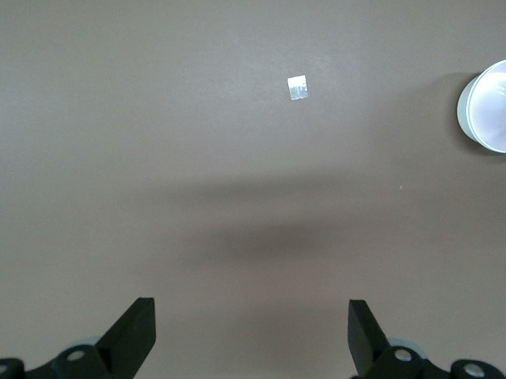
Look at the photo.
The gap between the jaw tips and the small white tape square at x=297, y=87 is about 35.2 cm.
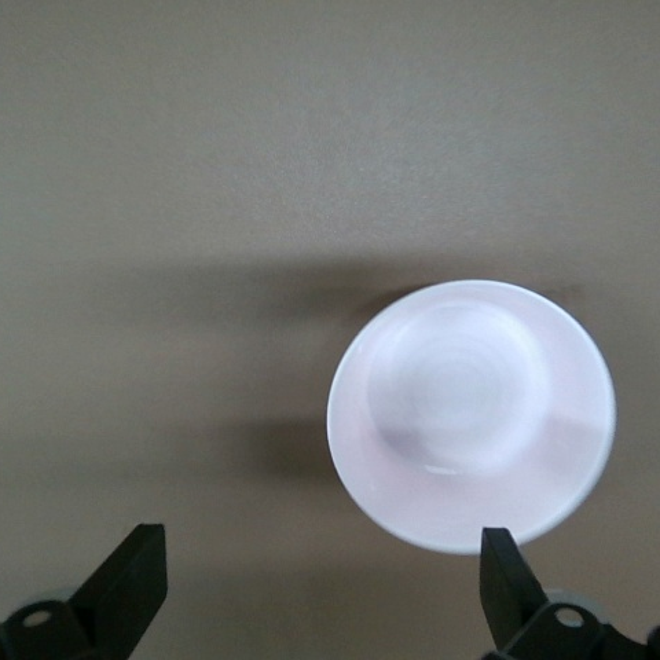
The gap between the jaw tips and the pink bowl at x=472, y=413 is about 13.4 cm.
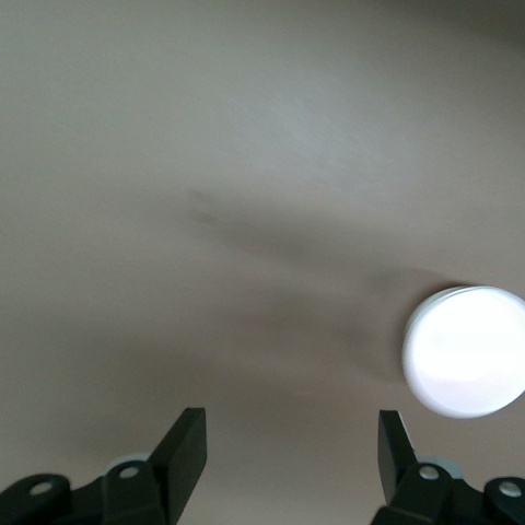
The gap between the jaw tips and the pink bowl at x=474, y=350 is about 30.5 cm.
